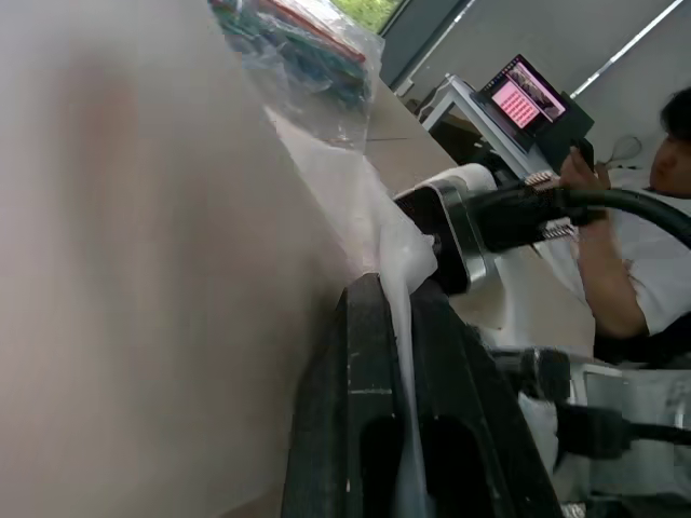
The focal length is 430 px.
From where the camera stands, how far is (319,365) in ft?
0.223

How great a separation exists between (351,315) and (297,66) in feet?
1.442

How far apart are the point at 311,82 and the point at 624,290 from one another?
866 millimetres

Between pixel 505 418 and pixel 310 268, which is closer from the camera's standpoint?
pixel 505 418

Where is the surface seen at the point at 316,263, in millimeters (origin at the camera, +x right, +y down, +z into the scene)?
(-6, 1, 86)

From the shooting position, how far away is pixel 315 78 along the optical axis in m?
0.474

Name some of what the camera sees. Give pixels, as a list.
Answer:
- person [648, 227]
- laptop [531, 96]

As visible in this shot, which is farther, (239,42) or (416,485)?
(239,42)

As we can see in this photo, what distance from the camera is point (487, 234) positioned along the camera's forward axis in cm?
13.9

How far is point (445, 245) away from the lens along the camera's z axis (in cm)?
13.8

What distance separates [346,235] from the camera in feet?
0.310

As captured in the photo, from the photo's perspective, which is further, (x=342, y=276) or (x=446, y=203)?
(x=446, y=203)

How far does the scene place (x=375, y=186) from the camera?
11.8 cm

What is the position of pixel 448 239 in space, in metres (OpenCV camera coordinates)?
(0.033, -0.007, 0.137)

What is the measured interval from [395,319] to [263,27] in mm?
438

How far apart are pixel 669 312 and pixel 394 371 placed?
3.669ft

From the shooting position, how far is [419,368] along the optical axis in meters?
0.064

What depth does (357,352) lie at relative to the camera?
0.214ft
